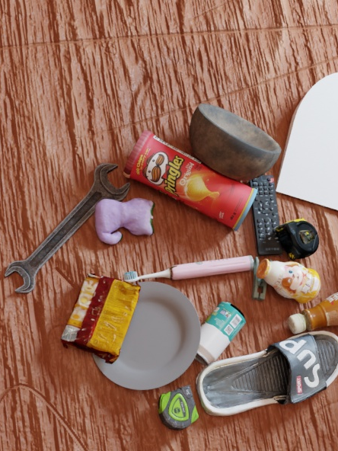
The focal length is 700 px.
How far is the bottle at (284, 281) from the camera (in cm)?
119.0
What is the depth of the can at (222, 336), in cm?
114.8
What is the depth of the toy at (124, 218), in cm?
116.7
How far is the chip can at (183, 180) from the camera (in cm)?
118.6
